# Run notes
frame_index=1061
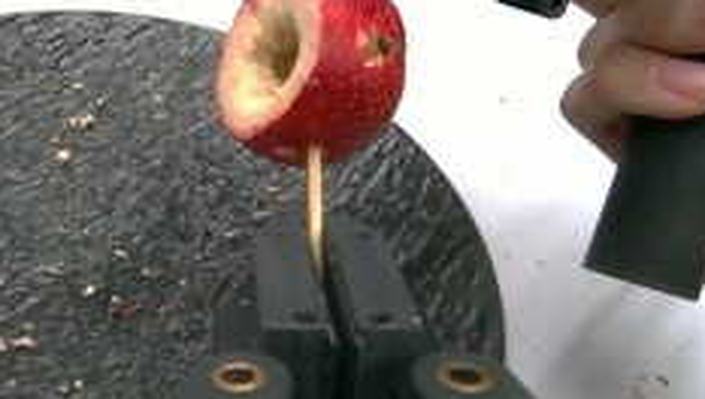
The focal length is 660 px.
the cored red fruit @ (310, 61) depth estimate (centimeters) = 8.9
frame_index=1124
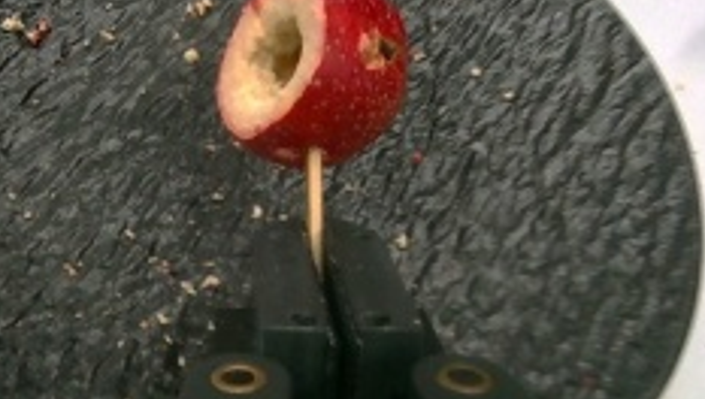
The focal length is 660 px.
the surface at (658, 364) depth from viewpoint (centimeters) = 16.1
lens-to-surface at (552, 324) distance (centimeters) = 16.7
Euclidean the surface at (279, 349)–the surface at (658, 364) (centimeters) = 11.7
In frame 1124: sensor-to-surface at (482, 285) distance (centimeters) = 17.3
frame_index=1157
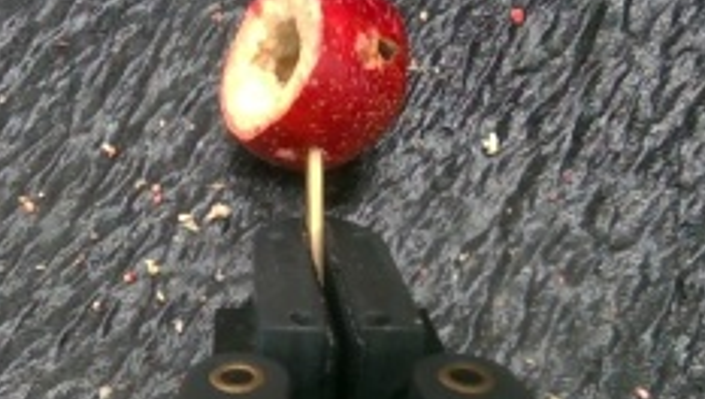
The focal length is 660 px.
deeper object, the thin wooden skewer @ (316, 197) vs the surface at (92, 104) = surface at (92, 104)
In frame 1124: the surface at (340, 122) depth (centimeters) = 9.3
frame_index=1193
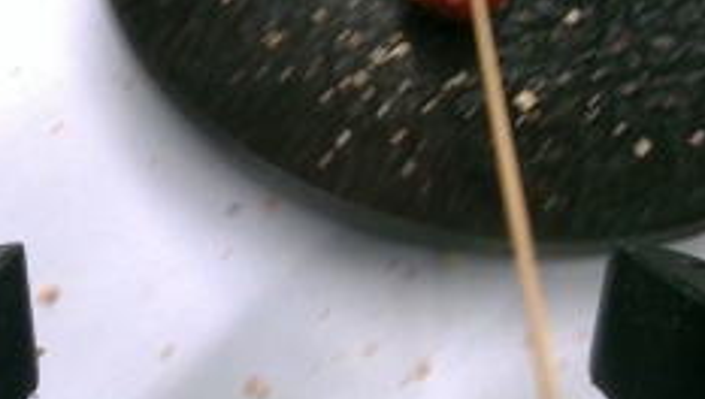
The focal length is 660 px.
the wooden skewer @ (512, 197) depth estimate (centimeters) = 15.3
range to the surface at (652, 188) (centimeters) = 16.1
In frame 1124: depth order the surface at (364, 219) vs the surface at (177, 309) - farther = surface at (364, 219)
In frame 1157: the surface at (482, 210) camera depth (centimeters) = 12.2
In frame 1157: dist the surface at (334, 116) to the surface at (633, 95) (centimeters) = 6.7
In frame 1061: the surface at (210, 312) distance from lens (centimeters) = 17.5
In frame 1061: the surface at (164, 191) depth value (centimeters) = 20.3
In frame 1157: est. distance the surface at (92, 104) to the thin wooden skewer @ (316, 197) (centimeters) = 5.1
